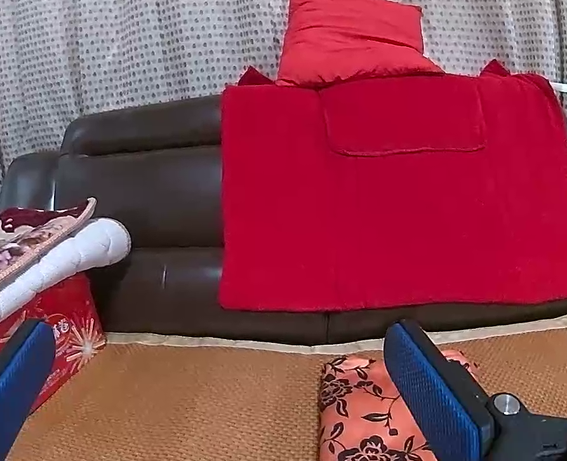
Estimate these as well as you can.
Q1. Range to the spot at (482, 218)? Round it.
A1. Roughly 77 centimeters from the viewpoint.

Q2. Depth estimate for the spot at (299, 268), please. Round it.
A2. Its depth is about 80 centimeters.

Q3. Which one is closer to the lens, the spot at (121, 307) or the spot at (319, 382), in this image?
A3. The spot at (319, 382) is closer to the camera.

Q4. How much distance separates the camera from the spot at (319, 147)? Round it.
A4. 84 centimeters from the camera.

Q5. Estimate the camera's range to the spot at (294, 334). Round it.
A5. Somewhere near 78 centimeters.

Q6. distance camera the spot at (411, 49)
Round it.
A6. The depth is 89 centimeters.

